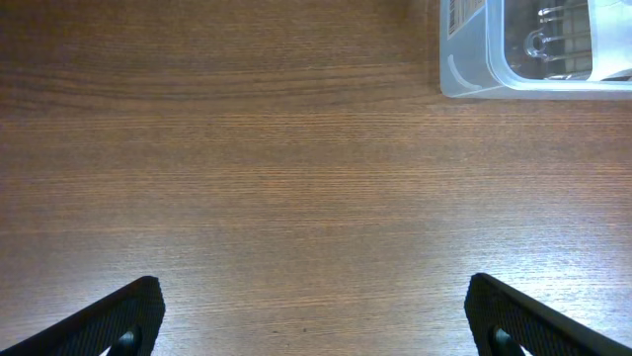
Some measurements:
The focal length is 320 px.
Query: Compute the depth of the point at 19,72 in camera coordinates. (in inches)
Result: It's about 10.2in away.
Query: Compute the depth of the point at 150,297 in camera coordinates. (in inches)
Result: It's about 3.5in away.
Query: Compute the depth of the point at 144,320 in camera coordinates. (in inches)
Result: It's about 3.4in away.
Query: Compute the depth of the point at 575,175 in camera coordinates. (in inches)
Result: It's about 11.0in away.
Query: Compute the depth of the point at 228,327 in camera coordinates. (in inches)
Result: It's about 11.0in away.
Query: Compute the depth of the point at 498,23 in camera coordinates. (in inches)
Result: It's about 6.9in away.
